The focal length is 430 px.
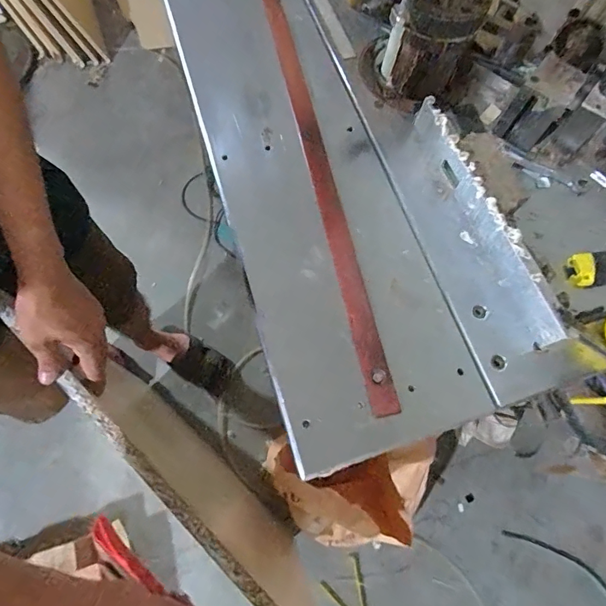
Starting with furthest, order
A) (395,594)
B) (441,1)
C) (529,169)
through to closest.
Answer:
1. (395,594)
2. (529,169)
3. (441,1)

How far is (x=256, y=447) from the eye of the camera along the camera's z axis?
3.960 ft

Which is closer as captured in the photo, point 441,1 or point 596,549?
point 441,1

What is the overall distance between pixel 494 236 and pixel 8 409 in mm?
754

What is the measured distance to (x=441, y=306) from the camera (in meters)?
0.51

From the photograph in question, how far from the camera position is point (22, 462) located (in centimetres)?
117.5

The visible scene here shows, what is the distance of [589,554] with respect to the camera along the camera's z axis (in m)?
1.18

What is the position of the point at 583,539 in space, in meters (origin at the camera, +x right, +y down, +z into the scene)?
(0.720, 0.600, 1.188)

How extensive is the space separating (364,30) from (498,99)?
233mm

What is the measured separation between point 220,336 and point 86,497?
1.722ft

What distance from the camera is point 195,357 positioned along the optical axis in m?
1.26

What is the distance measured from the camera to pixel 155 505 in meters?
1.15

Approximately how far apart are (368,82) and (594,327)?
1.413ft

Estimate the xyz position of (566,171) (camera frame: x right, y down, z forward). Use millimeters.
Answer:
(360, -182, 576)

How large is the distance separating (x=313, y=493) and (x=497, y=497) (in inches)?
29.64

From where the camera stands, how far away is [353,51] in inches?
24.46

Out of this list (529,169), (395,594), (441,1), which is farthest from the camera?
(395,594)

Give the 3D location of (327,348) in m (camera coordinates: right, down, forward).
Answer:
(0.027, 0.049, 0.493)

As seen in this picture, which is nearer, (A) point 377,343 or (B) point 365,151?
(A) point 377,343

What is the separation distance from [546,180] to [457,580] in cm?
101.3

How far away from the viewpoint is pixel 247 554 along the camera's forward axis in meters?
1.11

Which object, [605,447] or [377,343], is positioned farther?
[605,447]

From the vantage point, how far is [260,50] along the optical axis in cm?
62.9
